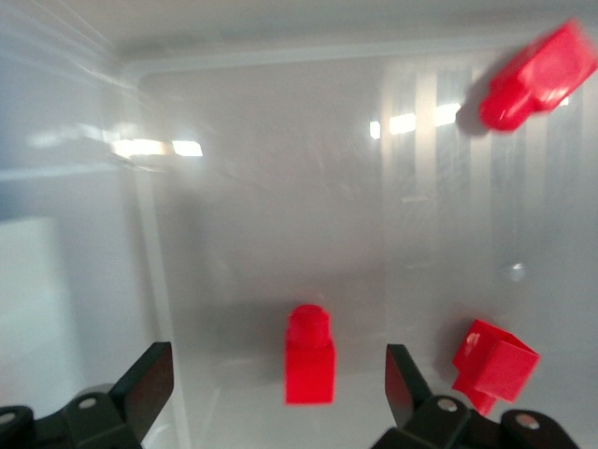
The small red plastic block seen at (309, 354) lies ahead of the gripper tips, along the gripper axis, by 6 cm.
Compared with the jaws, the small red plastic block seen at (309, 354) is off to the right.
